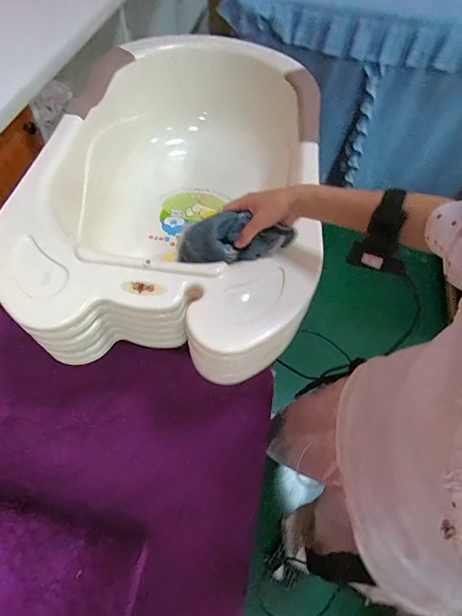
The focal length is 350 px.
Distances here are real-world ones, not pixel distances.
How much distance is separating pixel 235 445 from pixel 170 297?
18.20 inches

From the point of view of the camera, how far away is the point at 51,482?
642 mm

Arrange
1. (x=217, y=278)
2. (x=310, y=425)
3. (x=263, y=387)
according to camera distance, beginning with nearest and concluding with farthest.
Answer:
1. (x=217, y=278)
2. (x=310, y=425)
3. (x=263, y=387)

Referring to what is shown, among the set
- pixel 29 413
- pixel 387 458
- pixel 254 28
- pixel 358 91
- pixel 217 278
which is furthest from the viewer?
pixel 358 91

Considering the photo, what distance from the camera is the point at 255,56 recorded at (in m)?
0.864

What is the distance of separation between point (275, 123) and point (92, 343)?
68.6 cm

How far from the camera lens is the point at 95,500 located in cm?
66.2

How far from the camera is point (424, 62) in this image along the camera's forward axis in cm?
131.5

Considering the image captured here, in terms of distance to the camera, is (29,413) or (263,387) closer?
(29,413)

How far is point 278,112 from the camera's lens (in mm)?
866

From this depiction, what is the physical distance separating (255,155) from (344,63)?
755mm

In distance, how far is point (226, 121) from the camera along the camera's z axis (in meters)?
0.917

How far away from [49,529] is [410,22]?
167.7 cm

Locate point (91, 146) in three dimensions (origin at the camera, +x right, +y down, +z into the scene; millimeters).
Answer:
(-293, -338, 744)

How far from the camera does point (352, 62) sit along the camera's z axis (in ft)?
4.374

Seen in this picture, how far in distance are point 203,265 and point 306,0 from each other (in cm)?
112.5

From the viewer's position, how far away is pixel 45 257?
521 mm

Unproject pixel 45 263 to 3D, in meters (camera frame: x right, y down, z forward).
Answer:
(-0.269, -0.064, 0.515)

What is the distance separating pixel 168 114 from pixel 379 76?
3.155 ft

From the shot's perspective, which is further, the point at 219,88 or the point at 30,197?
the point at 219,88

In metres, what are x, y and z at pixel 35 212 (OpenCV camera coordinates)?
(-0.323, -0.158, 0.588)

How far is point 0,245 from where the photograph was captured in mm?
530
